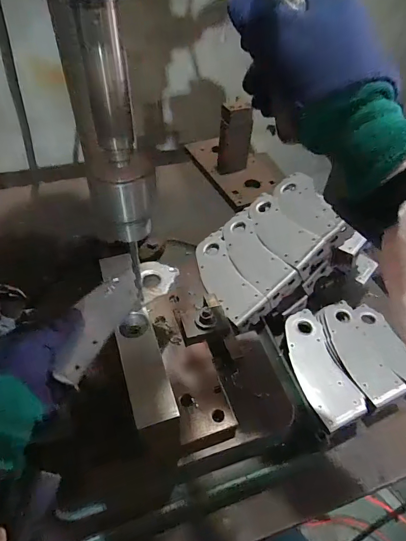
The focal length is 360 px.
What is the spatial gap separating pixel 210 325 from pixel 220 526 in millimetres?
236

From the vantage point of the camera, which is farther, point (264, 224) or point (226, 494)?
point (264, 224)

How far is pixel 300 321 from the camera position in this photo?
561 mm

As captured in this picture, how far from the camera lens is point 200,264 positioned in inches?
23.48

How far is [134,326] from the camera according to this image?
1.256ft

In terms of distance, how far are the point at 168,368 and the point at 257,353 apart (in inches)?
4.90

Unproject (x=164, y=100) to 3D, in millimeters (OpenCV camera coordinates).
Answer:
(-130, -572, 1212)

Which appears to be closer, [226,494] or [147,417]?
[147,417]

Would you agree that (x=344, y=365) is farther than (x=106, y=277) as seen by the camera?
Yes

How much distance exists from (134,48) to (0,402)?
114.2 centimetres

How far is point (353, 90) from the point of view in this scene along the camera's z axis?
230 millimetres

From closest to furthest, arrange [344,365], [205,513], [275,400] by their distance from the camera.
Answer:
1. [205,513]
2. [275,400]
3. [344,365]

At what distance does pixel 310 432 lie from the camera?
44.4cm

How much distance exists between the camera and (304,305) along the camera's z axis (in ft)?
1.952

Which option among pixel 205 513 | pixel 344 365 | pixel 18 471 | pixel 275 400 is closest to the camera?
pixel 18 471

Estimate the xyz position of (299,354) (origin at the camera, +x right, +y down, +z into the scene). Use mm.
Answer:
(143, 125, 523)

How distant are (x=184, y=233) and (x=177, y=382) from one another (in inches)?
21.38

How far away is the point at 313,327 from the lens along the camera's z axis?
1.822 feet

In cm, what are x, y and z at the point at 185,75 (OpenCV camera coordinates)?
(-5.5, -62.8, 116.5)

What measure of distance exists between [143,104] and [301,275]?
963mm

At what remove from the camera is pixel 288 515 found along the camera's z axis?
41.4 cm

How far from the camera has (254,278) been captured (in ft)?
1.805

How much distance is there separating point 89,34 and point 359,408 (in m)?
0.492
